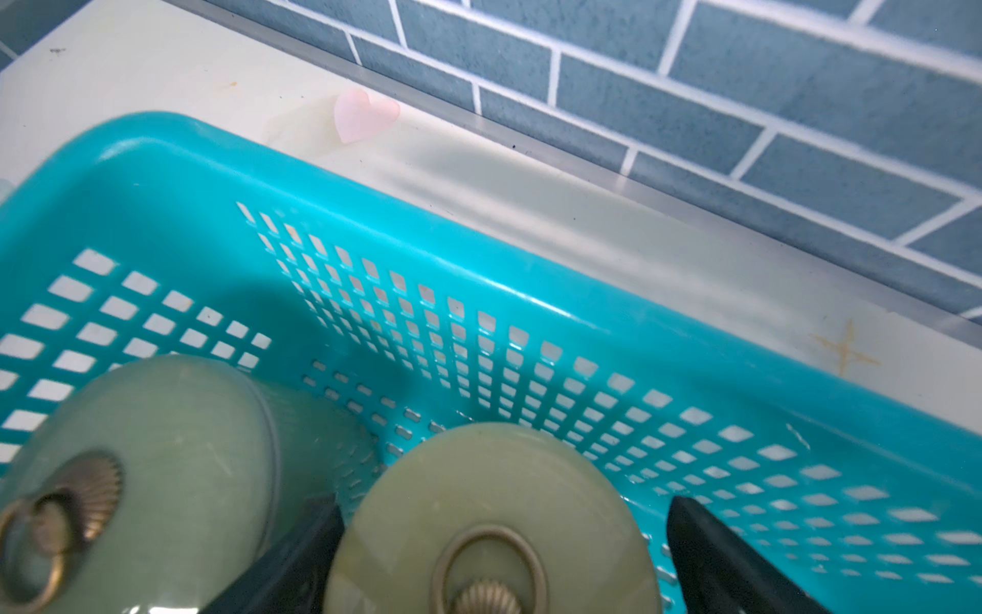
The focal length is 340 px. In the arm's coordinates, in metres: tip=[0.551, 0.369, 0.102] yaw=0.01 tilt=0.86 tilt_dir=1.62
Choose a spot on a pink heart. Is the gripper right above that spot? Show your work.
Pink heart: at (366, 114)
Going straight down, the gripper lands at: (511, 515)
Offset right in the picture ≈ -0.112 m
Offset up in the picture ≈ 0.255 m
Picture right, in the arm's axes = (cos(yaw), sin(yaw)) = (cos(0.01), sin(0.01)) = (1.000, 0.010)
Picture up, in the arm's axes = (-sin(yaw), cos(yaw)) = (-0.010, 1.000)
Move = offset right × picture right + offset up × picture up = -0.112 × (1.000, 0.010) + 0.255 × (-0.010, 1.000) = (-0.115, 0.254) m
New position = tip + move = (0.551, 0.369) + (-0.115, 0.254) = (0.436, 0.623) m
Length of the move = √((-0.115)² + 0.254²) = 0.279 m
Lined up (within 0.02 m)? 0.279 ≥ 0.02, so no
